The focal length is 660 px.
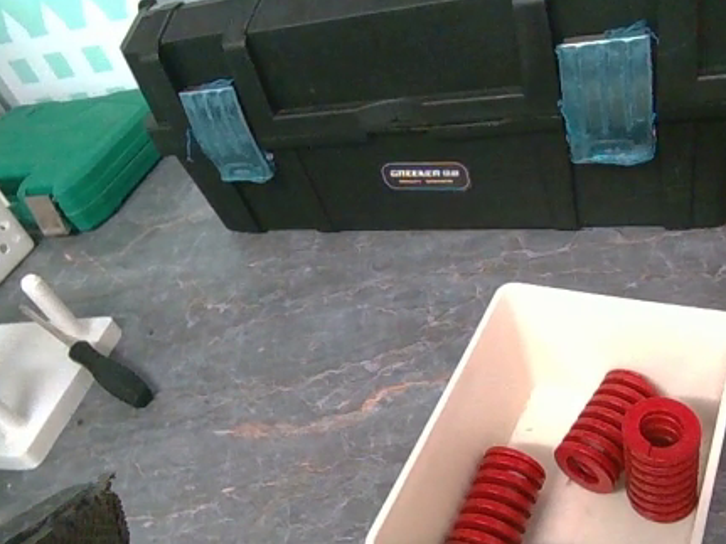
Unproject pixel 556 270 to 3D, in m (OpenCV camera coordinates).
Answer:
(0.121, -0.001, 0.403)

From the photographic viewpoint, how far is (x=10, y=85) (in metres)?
0.810

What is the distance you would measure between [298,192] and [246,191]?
0.147 feet

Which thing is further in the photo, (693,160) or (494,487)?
(693,160)

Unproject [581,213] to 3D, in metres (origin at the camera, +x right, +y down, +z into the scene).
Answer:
(0.140, -0.038, 0.411)

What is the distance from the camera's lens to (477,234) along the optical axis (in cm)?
45.1

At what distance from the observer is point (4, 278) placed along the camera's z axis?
61.7cm

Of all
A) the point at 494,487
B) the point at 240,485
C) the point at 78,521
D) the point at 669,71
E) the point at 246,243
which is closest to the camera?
the point at 78,521

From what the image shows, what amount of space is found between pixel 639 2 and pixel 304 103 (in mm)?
204

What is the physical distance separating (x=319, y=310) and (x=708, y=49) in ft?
0.907

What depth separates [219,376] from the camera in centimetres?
43.1

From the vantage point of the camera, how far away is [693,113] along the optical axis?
32.6 centimetres

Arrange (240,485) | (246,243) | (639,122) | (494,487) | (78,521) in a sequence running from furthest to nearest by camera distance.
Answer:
(246,243) > (240,485) > (639,122) > (494,487) > (78,521)

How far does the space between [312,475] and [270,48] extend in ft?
0.819

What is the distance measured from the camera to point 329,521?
1.073 feet

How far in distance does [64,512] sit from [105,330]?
42.0cm

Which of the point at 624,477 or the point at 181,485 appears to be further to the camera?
the point at 181,485

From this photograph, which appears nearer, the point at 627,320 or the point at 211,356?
the point at 627,320

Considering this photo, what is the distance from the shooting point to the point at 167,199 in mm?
631

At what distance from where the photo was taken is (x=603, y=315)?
0.288m

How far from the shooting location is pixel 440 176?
16.63 inches

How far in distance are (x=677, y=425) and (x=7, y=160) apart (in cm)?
67.1

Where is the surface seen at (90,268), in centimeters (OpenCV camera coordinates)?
(-23.6, -0.3, 58.3)
